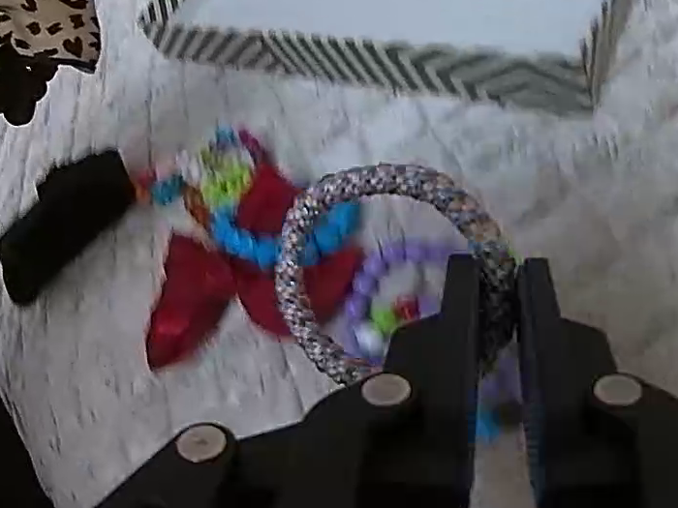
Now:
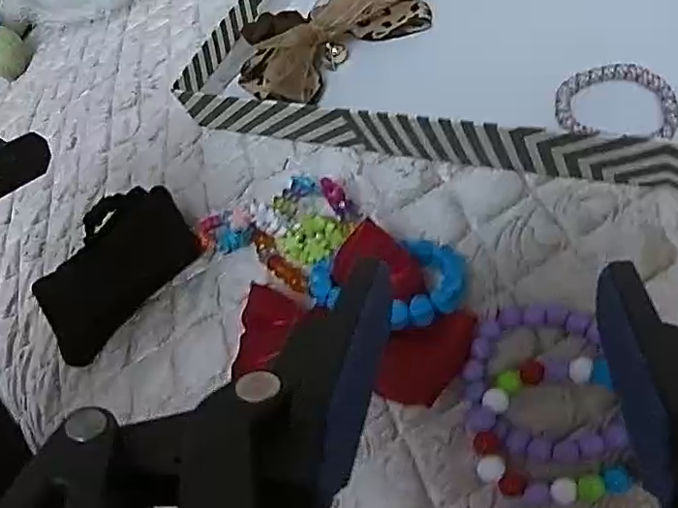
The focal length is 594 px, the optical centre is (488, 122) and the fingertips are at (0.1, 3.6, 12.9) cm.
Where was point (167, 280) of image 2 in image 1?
[101, 229]
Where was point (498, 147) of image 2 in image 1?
[399, 71]
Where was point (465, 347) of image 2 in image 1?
[347, 283]
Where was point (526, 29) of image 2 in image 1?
out of view
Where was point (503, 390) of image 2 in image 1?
[378, 327]
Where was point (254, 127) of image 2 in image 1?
[198, 54]
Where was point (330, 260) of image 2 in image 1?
[236, 204]
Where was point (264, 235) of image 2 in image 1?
[189, 187]
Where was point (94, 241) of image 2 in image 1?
[43, 198]
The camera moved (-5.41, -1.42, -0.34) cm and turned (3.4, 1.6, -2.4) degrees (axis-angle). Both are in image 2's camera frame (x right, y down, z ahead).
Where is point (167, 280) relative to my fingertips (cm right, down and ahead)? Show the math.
Match in image 1: (101, 229)
Lens distortion: too large to triangulate
Depth by eye ≈ 27.9 cm
Right of the camera ≈ -17.4 cm
Down from the camera ≈ 8.5 cm
From the fingertips = (right, down, depth) − fingertips = (-17.4, 8.5, 27.9) − (0.1, 3.6, 12.9) = (-17.5, 4.9, 15.0) cm
Between the fingers? no
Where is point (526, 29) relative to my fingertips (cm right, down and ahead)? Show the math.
Match in image 1: out of view, so can't triangulate
Depth by eye ≈ 34.7 cm
Right of the camera = (x − centre x) × depth / focal length = (526 − 488) × 34.7 / 594 = 2.2 cm
Down from the camera = (y − centre y) × depth / focal length = (29 − 122) × 34.7 / 594 = -5.4 cm
From the fingertips = (right, down, depth) − fingertips = (2.2, -5.4, 34.7) − (0.1, 3.6, 12.9) = (2.1, -9.0, 21.8) cm
Between the fingers? no
